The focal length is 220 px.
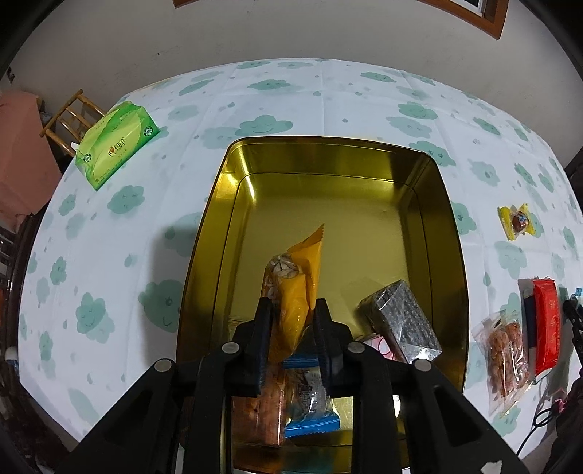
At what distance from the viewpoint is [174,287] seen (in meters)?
0.175

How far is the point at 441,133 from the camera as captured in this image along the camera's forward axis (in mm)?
234

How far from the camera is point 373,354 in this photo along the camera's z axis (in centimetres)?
7.3

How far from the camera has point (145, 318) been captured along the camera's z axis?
16.5 centimetres

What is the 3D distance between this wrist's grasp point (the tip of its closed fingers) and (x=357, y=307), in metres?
0.060

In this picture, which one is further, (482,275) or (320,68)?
(320,68)

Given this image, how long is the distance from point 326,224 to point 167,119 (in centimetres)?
31.0

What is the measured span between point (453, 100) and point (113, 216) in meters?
0.598

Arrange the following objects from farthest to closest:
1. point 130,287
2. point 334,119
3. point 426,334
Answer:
1. point 334,119
2. point 130,287
3. point 426,334

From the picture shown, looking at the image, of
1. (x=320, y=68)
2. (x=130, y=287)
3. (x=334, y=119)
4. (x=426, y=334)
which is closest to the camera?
(x=426, y=334)

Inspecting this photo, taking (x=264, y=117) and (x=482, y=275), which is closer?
(x=482, y=275)

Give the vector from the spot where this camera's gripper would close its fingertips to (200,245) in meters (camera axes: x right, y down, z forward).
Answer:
(-0.058, -0.036, 0.006)

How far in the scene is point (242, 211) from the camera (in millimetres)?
195

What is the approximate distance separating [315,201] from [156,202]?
0.170 m

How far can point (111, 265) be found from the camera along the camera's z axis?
7.37 inches

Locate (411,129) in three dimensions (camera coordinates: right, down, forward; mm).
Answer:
(161, -158, 236)

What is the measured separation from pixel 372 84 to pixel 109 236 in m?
0.446

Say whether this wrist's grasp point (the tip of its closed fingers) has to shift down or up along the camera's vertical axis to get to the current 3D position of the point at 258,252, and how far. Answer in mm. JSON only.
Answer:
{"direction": "up", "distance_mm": 31}

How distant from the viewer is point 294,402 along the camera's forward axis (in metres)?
0.119

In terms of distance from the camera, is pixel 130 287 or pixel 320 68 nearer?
pixel 130 287

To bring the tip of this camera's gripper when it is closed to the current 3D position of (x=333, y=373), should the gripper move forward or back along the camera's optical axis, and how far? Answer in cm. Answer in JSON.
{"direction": "back", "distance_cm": 6.1}

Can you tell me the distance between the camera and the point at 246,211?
0.646 ft

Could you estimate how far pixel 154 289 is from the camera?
6.89 inches

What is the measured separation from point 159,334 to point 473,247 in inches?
12.03

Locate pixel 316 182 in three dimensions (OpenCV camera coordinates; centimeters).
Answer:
(2.4, -6.0, 20.1)

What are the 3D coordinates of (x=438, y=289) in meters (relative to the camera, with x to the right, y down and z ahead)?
(0.114, 0.032, 0.145)

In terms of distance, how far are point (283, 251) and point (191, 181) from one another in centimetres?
13.1
